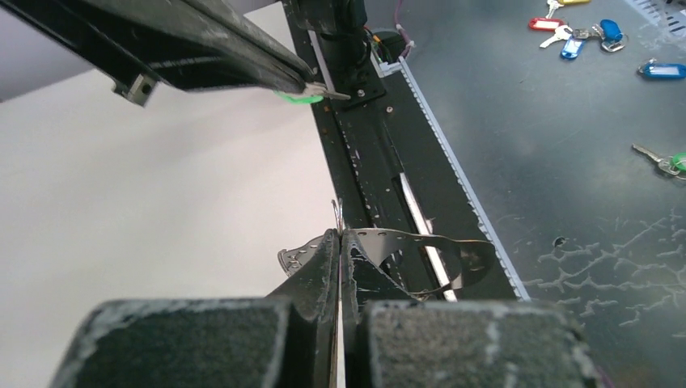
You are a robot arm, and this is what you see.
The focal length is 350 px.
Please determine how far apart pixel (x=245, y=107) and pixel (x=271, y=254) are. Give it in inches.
About 10.6 in.

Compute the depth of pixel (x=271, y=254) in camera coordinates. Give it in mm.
About 443 mm.

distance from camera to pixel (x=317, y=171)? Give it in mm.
About 491 mm.

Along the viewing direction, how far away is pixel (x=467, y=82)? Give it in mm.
About 502 mm.

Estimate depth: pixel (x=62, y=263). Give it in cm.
About 50.3 cm.

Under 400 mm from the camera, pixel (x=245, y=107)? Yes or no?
No.

